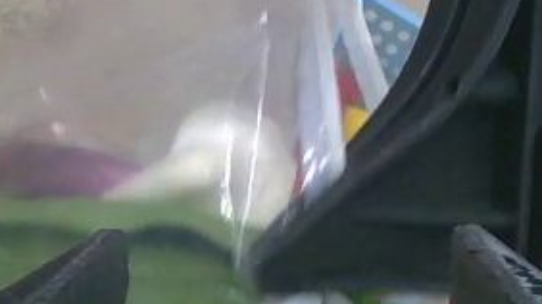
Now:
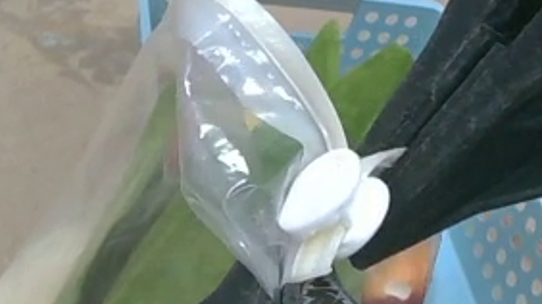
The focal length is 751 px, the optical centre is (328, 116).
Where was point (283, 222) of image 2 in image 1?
moved
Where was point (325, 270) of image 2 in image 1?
moved
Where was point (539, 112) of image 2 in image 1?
moved
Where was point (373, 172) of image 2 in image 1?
moved
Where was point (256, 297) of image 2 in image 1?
on the gripper
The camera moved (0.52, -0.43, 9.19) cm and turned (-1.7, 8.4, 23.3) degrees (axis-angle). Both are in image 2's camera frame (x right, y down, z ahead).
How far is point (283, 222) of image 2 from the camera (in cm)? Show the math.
Match in image 1: it moved, so can't triangulate
Estimated depth ≈ 11.3 cm
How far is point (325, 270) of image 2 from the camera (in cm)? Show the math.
Match in image 1: it moved, so can't triangulate
Estimated depth ≈ 11.4 cm
